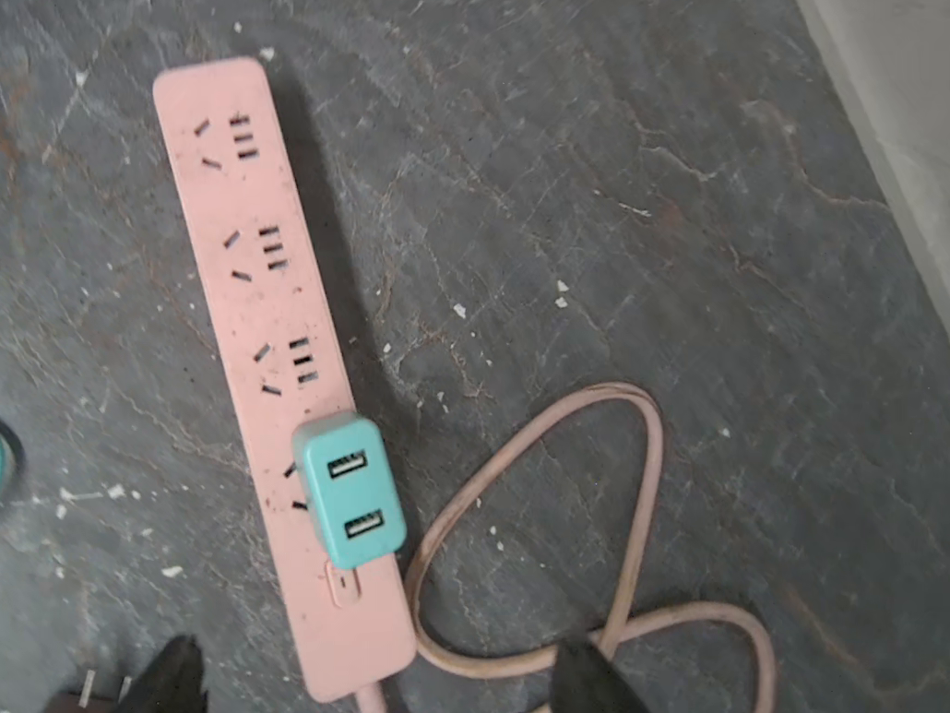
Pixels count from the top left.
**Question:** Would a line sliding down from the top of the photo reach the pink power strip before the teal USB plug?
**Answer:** yes

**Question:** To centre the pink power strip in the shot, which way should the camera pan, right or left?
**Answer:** left

